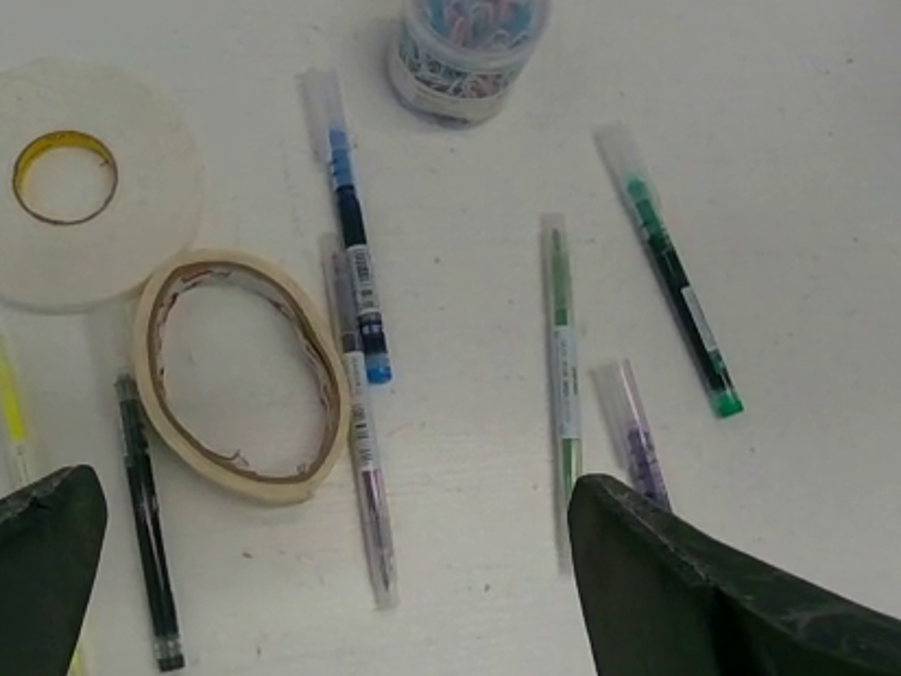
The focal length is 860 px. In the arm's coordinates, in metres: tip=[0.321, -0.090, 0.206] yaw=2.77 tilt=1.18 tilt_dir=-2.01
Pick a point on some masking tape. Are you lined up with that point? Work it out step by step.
Masking tape: pixel (188, 271)
Going straight down, the gripper lands at: (271, 576)
Offset right in the picture ≈ -0.038 m
Offset up in the picture ≈ 0.117 m
Picture right, in the arm's axes = (cos(yaw), sin(yaw)) = (cos(2.77), sin(2.77)) = (-0.932, 0.363)
Picture up, in the arm's axes = (-sin(yaw), cos(yaw)) = (-0.363, -0.932)
Move = offset right * picture right + offset up * picture up = -0.038 * (-0.932, 0.363) + 0.117 * (-0.363, -0.932) = (-0.007, -0.123) m
Target = tip + move = (0.321, -0.090) + (-0.007, -0.123) = (0.314, -0.213) m
Distance to move = sqrt((-0.007)^2 + (-0.123)^2) = 0.123 m
Lined up (within 0.02 m)? 0.123 >= 0.02, so no
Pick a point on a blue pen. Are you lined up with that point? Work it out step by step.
Blue pen: pixel (319, 81)
Going straight down, the gripper lands at: (271, 576)
Offset right in the picture ≈ 0.013 m
Offset up in the picture ≈ 0.214 m
Picture right, in the arm's axes = (cos(yaw), sin(yaw)) = (cos(2.77), sin(2.77)) = (-0.932, 0.363)
Picture up, in the arm's axes = (-sin(yaw), cos(yaw)) = (-0.363, -0.932)
Move = offset right * picture right + offset up * picture up = 0.013 * (-0.932, 0.363) + 0.214 * (-0.363, -0.932) = (-0.090, -0.195) m
Target = tip + move = (0.321, -0.090) + (-0.090, -0.195) = (0.231, -0.285) m
Distance to move = sqrt((-0.090)^2 + (-0.195)^2) = 0.215 m
Lined up (within 0.02 m)? 0.215 >= 0.02, so no
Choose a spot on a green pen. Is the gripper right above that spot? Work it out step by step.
Green pen: pixel (557, 238)
Going straight down, the gripper lands at: (271, 576)
Offset right in the picture ≈ 0.118 m
Offset up in the picture ≈ 0.145 m
Picture right, in the arm's axes = (cos(yaw), sin(yaw)) = (cos(2.77), sin(2.77)) = (-0.932, 0.363)
Picture up, in the arm's axes = (-sin(yaw), cos(yaw)) = (-0.363, -0.932)
Move = offset right * picture right + offset up * picture up = 0.118 * (-0.932, 0.363) + 0.145 * (-0.363, -0.932) = (-0.163, -0.092) m
Target = tip + move = (0.321, -0.090) + (-0.163, -0.092) = (0.158, -0.182) m
Distance to move = sqrt((-0.163)^2 + (-0.092)^2) = 0.187 m
Lined up (within 0.02 m)? 0.187 >= 0.02, so no
